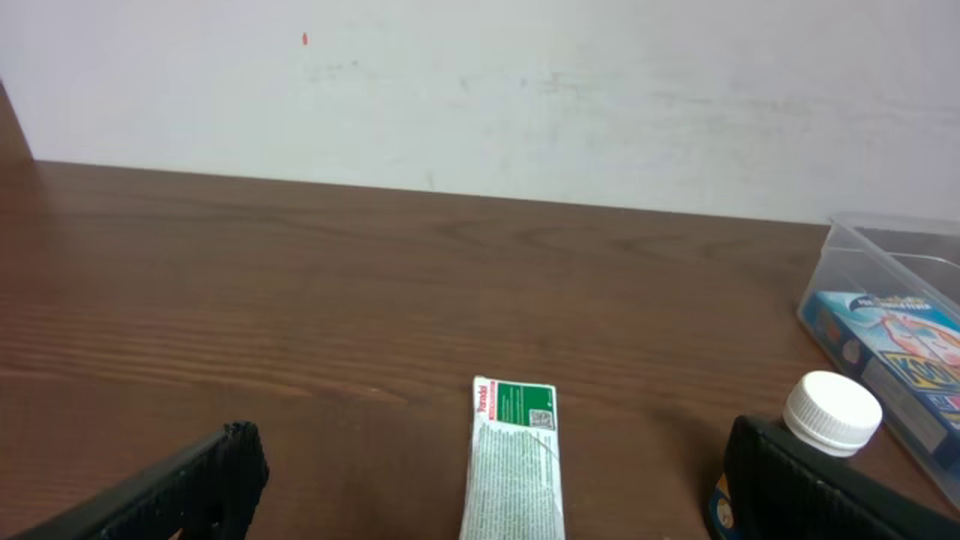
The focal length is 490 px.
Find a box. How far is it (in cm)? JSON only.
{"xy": [512, 459], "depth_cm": 25.6}
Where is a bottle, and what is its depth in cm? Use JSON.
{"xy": [831, 413], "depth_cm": 19.4}
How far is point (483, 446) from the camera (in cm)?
26.1
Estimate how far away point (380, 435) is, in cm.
29.9
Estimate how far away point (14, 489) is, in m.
0.251
